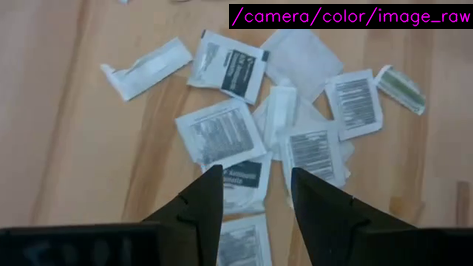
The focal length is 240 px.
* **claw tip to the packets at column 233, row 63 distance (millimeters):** 113
